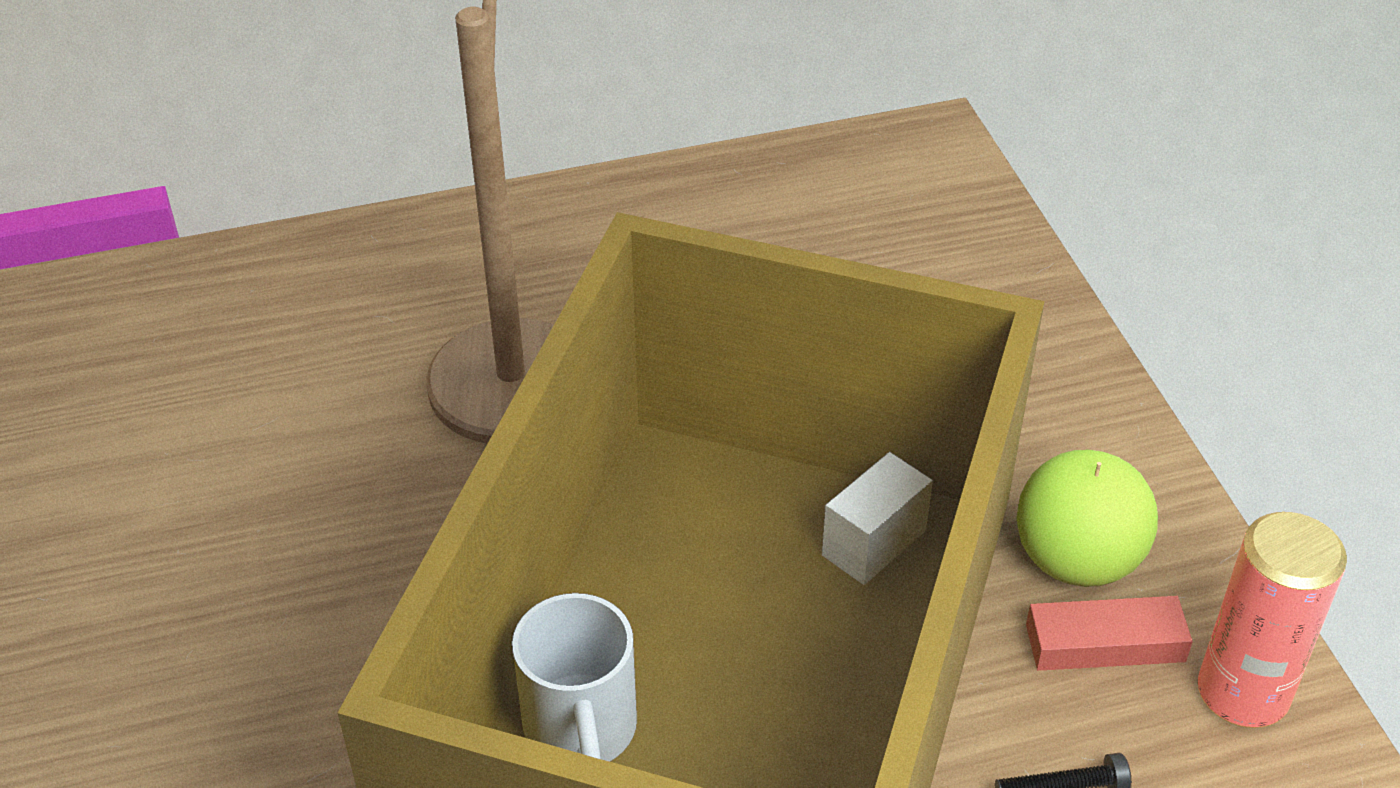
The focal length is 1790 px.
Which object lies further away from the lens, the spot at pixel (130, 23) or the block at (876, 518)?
spot at pixel (130, 23)
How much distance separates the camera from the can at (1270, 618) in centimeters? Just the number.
95
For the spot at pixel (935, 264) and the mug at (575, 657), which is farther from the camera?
spot at pixel (935, 264)
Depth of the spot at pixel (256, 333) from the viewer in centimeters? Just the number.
126
